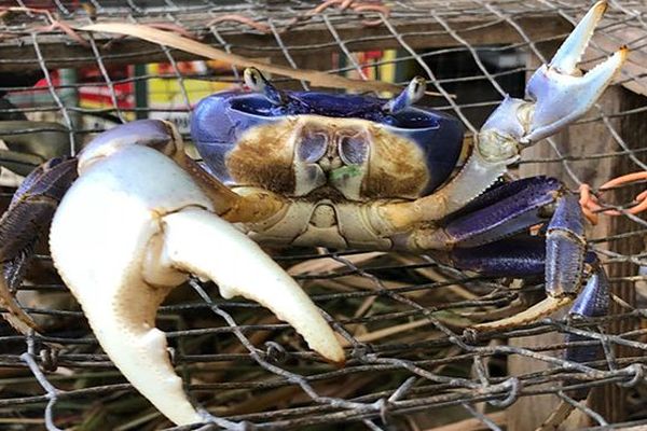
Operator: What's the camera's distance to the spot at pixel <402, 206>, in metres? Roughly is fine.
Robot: About 0.62 m
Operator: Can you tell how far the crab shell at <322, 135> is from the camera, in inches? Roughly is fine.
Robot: About 23 in
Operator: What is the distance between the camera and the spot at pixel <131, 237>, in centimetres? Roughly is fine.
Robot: About 47 cm
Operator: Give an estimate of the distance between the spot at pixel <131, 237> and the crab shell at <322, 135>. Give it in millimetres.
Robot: About 140 mm
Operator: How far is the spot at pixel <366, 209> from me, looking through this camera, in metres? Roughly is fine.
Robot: About 0.61 m
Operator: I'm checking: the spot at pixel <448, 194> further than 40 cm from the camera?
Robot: Yes
